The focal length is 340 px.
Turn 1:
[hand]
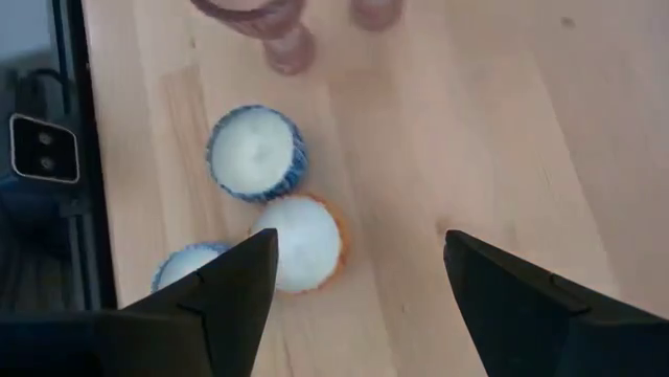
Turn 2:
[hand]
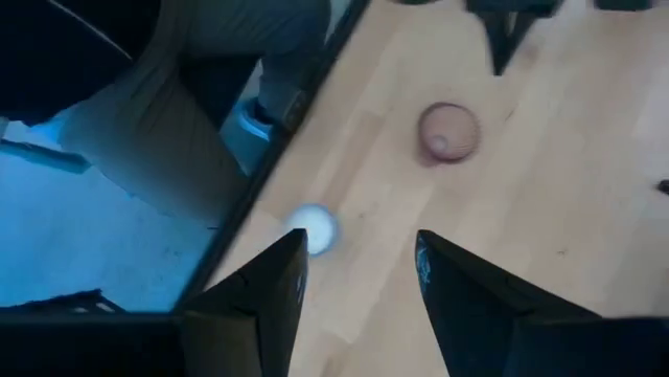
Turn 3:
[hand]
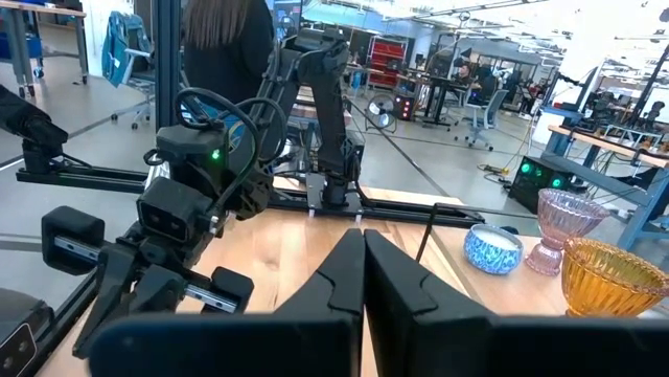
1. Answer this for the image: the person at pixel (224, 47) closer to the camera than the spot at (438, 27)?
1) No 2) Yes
2
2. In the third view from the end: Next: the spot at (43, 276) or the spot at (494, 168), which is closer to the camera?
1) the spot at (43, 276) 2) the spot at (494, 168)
2
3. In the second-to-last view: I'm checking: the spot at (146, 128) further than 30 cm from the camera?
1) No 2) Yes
2
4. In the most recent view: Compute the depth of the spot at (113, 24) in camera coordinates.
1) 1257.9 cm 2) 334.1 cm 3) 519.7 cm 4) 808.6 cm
2
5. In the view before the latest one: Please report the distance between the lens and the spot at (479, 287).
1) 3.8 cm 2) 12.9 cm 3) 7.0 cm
3
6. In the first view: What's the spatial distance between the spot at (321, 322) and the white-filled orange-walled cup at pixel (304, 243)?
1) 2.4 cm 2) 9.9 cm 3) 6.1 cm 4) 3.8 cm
3
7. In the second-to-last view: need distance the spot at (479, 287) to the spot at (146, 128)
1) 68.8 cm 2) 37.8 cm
1
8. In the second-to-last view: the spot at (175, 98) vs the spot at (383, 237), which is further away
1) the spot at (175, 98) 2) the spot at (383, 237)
1
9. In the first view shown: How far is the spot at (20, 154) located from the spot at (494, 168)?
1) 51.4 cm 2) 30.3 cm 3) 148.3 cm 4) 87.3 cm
2
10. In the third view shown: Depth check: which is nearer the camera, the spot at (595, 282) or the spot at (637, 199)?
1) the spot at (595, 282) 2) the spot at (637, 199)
1
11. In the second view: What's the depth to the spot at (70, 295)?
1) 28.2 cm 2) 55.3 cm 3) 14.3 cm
2
